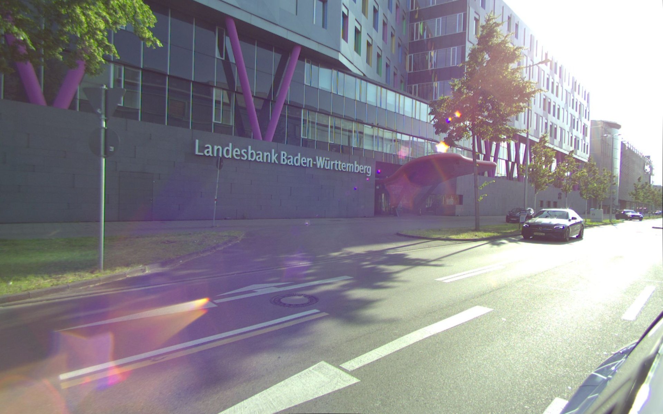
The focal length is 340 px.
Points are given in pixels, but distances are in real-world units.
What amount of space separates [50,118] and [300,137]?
14636mm

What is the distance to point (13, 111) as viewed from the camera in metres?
14.1

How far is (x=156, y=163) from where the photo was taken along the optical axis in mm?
17795

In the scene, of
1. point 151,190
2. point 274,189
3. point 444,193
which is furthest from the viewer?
point 444,193

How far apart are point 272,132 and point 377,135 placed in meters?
12.0

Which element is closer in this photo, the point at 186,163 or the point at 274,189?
the point at 186,163

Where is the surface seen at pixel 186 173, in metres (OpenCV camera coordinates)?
(-7.70, -1.55, 18.81)

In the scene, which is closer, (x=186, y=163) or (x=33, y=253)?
(x=33, y=253)

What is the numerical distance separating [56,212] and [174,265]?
1123cm

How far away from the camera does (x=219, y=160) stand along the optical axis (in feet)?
65.5

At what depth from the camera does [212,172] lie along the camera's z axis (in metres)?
19.8

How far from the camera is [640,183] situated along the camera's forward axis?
5839 cm

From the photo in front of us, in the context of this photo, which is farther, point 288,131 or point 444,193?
point 444,193

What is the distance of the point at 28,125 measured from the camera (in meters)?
14.4

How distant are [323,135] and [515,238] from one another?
20052 millimetres

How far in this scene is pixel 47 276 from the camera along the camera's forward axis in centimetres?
613

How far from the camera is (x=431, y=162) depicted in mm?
29040

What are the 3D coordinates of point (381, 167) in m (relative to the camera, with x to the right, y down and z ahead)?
(5.06, -3.26, 32.26)

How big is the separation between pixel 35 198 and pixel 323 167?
16260 millimetres

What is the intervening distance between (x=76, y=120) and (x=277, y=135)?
11.7m

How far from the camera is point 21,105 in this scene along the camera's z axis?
14.3 m

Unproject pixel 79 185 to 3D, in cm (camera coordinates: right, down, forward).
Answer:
(-1130, -78, 1566)

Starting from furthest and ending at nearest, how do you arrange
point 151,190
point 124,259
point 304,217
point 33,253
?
point 304,217
point 151,190
point 33,253
point 124,259
